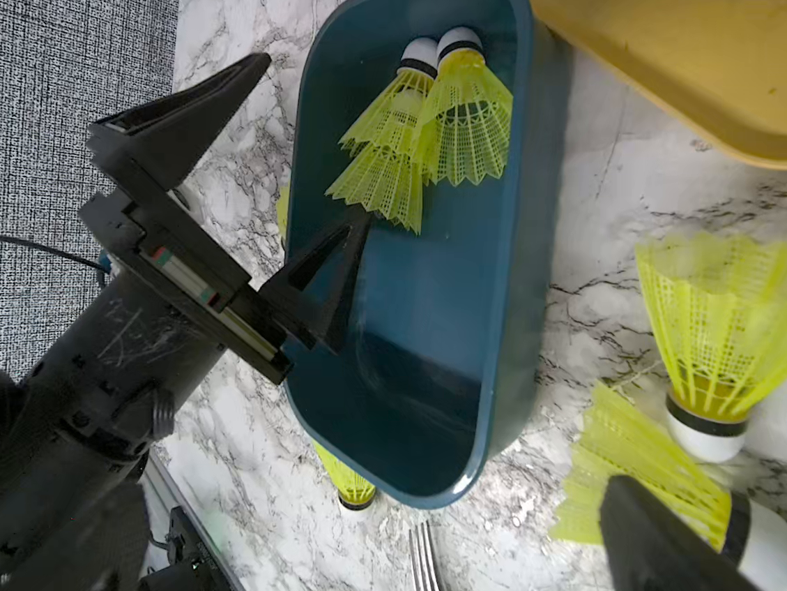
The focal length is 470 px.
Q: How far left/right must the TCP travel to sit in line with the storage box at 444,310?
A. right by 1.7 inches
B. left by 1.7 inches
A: A. right by 1.7 inches
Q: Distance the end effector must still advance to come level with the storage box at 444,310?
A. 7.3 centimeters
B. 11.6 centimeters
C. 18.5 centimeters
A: C. 18.5 centimeters
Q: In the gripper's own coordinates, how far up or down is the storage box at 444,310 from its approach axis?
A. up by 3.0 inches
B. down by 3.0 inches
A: B. down by 3.0 inches
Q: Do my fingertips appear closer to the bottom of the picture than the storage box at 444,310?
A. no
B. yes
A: B. yes
